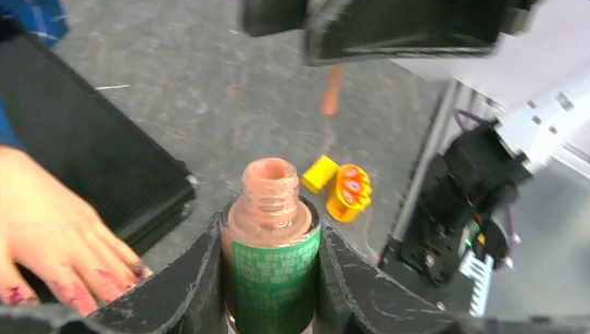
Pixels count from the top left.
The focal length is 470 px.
Q: Let me check the distance from the open nail polish bottle located at (273, 264) to pixel (29, 84).
A: It's about 441 millimetres.
Q: Let me check the distance from pixel (50, 277) to pixel (122, 281).
A: It's about 51 millimetres.
Q: Let me check the distance from pixel (82, 138) to pixel (389, 272).
A: It's about 355 millimetres.
Q: Let me check the distance from pixel (377, 322) to pixel (12, 232).
A: It's about 320 millimetres.
Q: how far away is the open nail polish bottle located at (273, 264) from the camera in this shot
A: About 103 millimetres from the camera.
Q: Let me know the depth of pixel (389, 272).
A: Depth: 538 millimetres.
